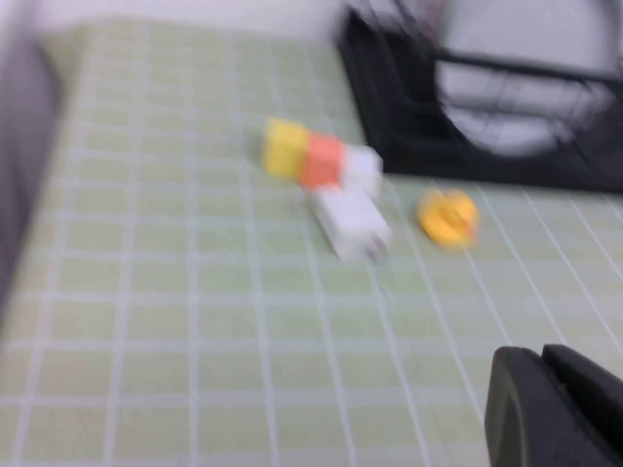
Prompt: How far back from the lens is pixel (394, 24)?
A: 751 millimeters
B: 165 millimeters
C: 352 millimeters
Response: A

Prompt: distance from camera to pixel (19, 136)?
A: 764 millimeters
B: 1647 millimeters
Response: A

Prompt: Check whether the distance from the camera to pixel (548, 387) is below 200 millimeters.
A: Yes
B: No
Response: A

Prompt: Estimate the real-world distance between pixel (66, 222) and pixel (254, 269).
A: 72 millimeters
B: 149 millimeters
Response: B

